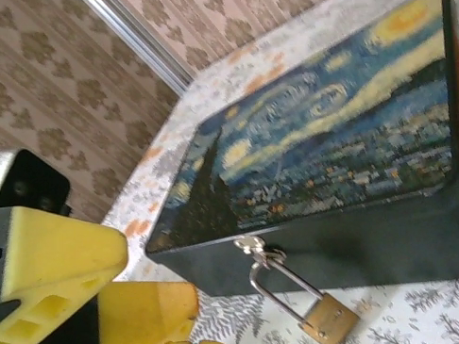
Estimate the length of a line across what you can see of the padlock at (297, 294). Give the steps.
Physical size ≈ 9.3 cm
Opposite edges: (234, 241), (346, 336)
Apparent size = √((346 - 234)² + (336 - 241)²) = 147 px
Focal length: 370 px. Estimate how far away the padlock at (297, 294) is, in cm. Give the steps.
Distance from the camera = focal length · physical size / apparent size = 370 · 9.3 / 147 = 23.4 cm
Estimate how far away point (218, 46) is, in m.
0.784
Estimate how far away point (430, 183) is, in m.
0.163
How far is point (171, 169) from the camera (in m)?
0.633
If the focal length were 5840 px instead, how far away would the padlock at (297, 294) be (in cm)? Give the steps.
Distance from the camera = focal length · physical size / apparent size = 5840 · 9.3 / 147 = 369.5 cm
